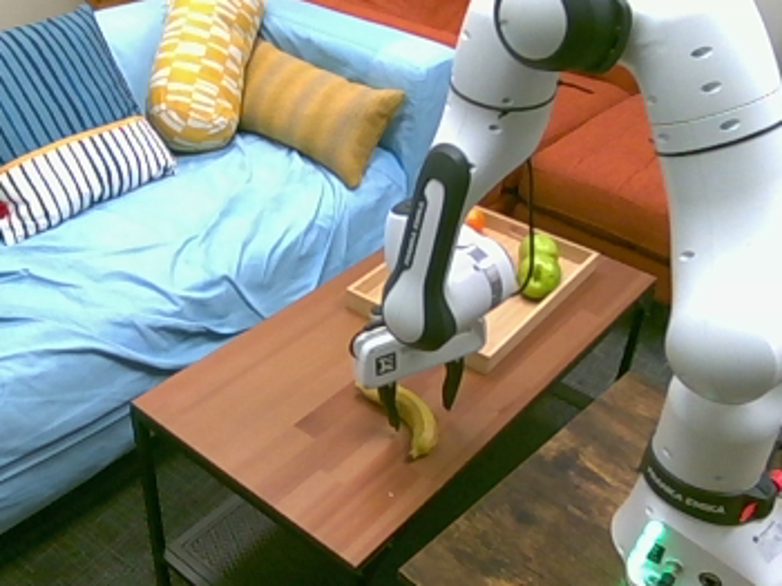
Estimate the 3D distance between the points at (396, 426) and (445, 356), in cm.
12.6
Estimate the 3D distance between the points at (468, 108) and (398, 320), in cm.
26.0
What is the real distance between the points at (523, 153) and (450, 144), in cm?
8.0
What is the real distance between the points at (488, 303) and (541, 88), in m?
0.272
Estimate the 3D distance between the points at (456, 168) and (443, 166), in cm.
1.6
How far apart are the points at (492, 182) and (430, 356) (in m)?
0.351
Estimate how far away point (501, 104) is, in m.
0.906
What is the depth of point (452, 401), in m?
1.302
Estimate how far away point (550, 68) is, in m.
0.893
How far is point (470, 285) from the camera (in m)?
1.041
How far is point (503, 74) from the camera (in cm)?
88.9
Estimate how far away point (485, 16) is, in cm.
87.6
